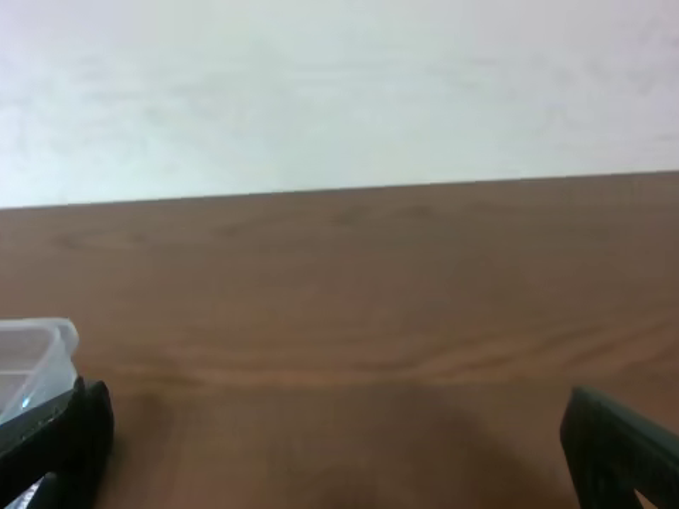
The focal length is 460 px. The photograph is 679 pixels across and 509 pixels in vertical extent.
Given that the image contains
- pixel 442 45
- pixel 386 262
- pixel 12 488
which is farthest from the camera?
pixel 442 45

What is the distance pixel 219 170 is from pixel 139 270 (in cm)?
18.3

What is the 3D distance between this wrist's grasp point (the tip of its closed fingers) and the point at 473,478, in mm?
204

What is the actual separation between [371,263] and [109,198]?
383mm

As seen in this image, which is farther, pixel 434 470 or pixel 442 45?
pixel 442 45

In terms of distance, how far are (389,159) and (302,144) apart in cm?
11.4

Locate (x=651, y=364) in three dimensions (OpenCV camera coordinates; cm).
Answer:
(22.1, 7.8, 32.5)

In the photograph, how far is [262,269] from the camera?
0.461m

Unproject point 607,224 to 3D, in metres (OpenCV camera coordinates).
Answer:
(0.291, -0.033, 0.499)

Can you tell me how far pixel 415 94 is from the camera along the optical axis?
1.803 feet

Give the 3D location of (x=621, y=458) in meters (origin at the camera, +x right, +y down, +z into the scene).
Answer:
(0.048, 0.035, 0.078)

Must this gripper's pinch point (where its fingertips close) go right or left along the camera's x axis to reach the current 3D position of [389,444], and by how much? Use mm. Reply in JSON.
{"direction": "right", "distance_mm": 32}

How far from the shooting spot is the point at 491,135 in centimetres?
57.7

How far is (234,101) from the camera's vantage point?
0.547m

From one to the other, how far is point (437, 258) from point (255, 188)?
27.1cm

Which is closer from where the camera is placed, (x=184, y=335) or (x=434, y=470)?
(x=434, y=470)

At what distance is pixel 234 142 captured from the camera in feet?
1.879

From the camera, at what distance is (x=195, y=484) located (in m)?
0.266

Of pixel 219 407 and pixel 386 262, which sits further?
pixel 386 262

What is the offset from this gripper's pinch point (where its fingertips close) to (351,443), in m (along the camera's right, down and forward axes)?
(0.008, 0.083, 0.189)

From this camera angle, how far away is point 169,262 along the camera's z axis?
481 mm

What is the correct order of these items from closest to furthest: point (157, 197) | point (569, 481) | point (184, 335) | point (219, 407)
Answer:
point (569, 481) → point (219, 407) → point (184, 335) → point (157, 197)

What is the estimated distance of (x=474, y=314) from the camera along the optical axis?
384 mm

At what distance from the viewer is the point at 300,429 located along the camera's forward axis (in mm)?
296

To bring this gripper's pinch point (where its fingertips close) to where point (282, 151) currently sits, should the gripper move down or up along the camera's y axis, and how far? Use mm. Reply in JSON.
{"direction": "up", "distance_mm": 164}

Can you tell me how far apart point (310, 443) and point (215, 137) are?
16.18 inches

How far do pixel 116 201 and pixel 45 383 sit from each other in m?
0.451
